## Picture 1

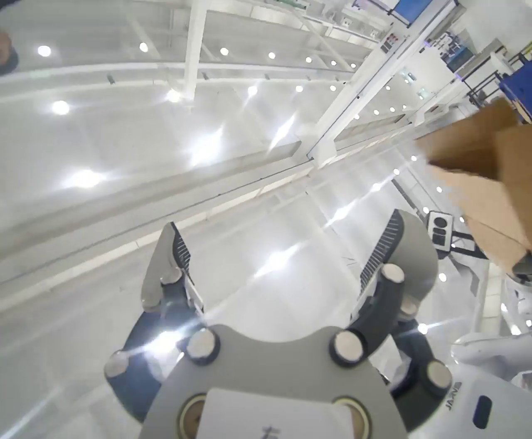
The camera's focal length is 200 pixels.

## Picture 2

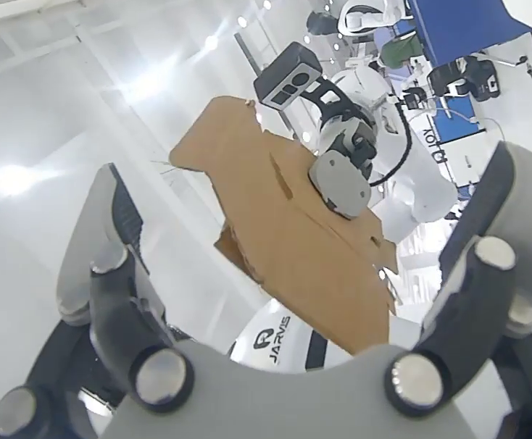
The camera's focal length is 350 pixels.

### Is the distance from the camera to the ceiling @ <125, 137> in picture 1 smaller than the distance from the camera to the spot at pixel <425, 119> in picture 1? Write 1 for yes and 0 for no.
1

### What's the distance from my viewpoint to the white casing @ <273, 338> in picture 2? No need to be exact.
Somewhere near 0.5 m.

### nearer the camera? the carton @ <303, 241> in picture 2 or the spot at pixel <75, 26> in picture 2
The carton @ <303, 241> in picture 2 is in front.

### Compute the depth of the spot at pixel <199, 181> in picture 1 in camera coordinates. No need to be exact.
Roughly 3.8 m.

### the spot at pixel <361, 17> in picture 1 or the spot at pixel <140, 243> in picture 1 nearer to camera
It's the spot at pixel <140, 243> in picture 1.

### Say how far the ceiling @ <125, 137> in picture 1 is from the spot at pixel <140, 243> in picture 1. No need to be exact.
Around 1.7 m, point to point.

